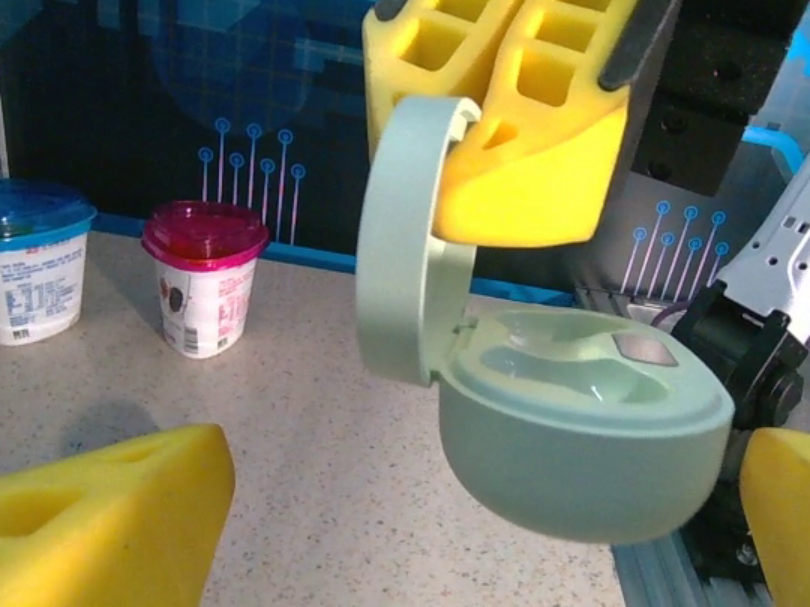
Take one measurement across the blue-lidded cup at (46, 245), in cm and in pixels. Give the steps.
Actual span ≈ 12.3 cm
Edge pixels: (46, 183), (46, 337)
Apparent span = 337 - 183 = 154 px
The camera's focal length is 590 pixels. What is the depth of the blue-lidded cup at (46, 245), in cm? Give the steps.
Depth = focal length · actual span / apparent span = 590 · 12.3 / 154 = 47.1 cm
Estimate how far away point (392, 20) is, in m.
0.109
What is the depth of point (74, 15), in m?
0.626
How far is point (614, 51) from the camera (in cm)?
9.9
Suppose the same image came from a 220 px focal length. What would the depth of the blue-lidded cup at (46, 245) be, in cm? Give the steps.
Depth = focal length · actual span / apparent span = 220 · 12.3 / 154 = 17.6 cm
